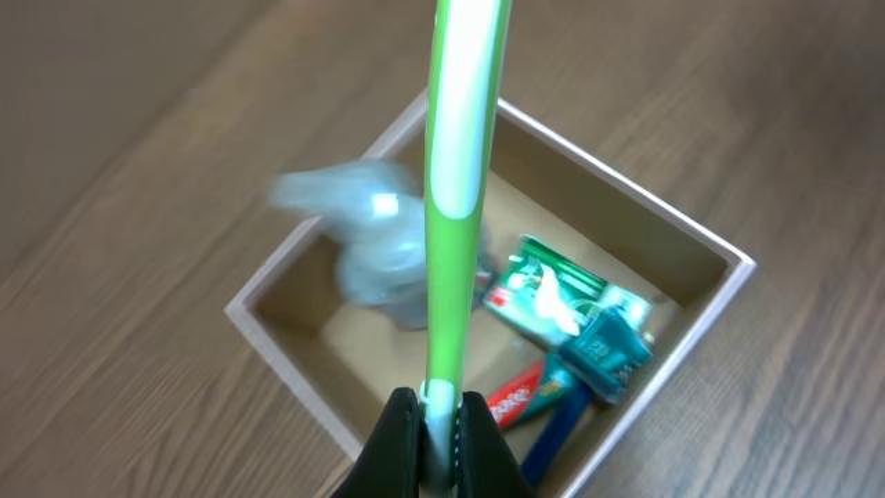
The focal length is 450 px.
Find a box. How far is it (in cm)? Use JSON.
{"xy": [336, 350], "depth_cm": 33.1}
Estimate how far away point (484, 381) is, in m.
0.301
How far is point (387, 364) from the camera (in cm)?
32.0
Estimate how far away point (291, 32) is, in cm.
44.6
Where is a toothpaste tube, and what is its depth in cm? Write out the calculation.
Position in the image: (545, 382)
Edge pixels: (519, 375), (542, 409)
Apparent span = sqrt((542 - 519)**2 + (409 - 375)**2) = 41 px
Physical span ~ 2.4 cm
Depth = focal length * physical span / apparent span = 450 * 2.4 / 41 = 26.3 cm
